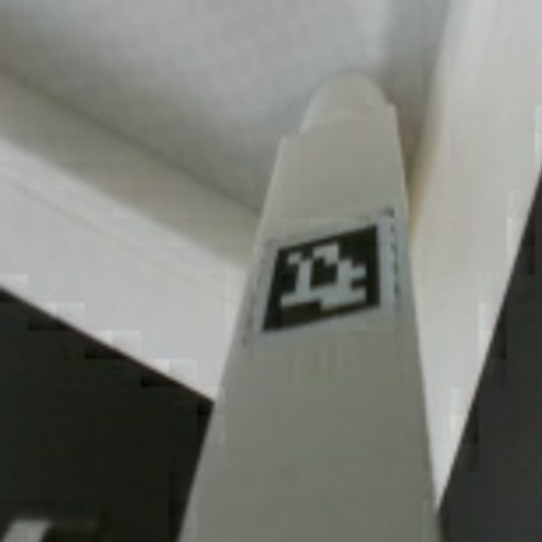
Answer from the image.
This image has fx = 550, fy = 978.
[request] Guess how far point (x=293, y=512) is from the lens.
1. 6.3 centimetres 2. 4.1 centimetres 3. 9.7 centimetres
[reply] 1
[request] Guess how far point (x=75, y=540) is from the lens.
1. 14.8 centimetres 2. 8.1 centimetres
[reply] 2
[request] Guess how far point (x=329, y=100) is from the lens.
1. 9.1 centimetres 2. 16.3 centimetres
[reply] 2
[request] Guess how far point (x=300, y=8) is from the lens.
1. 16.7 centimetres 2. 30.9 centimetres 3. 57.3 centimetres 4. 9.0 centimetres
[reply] 1
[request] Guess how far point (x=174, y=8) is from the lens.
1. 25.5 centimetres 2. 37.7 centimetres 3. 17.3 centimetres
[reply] 3
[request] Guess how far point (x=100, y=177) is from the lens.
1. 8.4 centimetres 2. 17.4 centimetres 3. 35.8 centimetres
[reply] 2
